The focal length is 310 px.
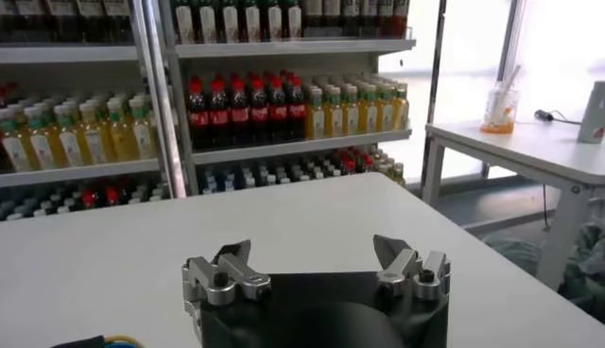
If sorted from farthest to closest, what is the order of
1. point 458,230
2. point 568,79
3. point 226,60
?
1. point 568,79
2. point 226,60
3. point 458,230

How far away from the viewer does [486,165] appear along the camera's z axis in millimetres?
2376

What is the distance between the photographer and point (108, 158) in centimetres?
103.6

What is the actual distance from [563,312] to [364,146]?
3.919 ft

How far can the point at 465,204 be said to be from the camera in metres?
2.156

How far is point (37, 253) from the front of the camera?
0.453 meters

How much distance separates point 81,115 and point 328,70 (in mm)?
1018

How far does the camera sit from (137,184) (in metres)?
1.245

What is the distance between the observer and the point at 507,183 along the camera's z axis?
2.447 m

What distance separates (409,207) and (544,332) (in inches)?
10.79

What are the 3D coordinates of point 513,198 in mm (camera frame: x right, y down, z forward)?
(1487, 146, 2230)

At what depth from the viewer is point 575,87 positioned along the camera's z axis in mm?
2416

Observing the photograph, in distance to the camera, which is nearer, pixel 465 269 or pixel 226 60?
pixel 465 269

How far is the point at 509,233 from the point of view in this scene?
1415 mm

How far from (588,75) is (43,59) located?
10.996 ft

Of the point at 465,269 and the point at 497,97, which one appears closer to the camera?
the point at 465,269

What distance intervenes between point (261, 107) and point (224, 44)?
9.23 inches

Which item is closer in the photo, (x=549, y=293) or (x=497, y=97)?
(x=549, y=293)

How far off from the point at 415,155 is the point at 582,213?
131.7 centimetres

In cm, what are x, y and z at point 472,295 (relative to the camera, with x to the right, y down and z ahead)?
(18.9, 13.4, 35.5)

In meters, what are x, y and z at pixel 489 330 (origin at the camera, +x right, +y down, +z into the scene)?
(0.182, 0.152, 0.309)

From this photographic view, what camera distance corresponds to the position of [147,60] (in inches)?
33.78

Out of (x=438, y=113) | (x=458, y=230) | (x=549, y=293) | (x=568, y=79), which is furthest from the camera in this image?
(x=568, y=79)
